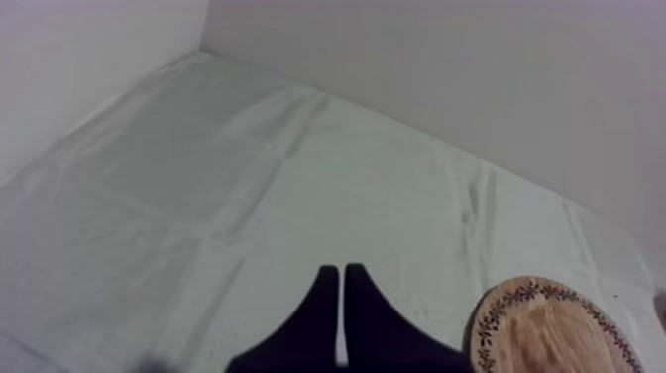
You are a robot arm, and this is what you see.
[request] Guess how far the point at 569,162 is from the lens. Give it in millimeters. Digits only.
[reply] 599
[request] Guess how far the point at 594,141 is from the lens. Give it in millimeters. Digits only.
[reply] 564
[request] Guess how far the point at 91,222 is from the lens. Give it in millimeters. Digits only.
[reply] 325
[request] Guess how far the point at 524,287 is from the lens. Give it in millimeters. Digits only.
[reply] 396
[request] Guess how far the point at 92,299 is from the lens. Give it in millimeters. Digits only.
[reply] 267
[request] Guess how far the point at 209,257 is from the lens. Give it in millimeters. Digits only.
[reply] 335
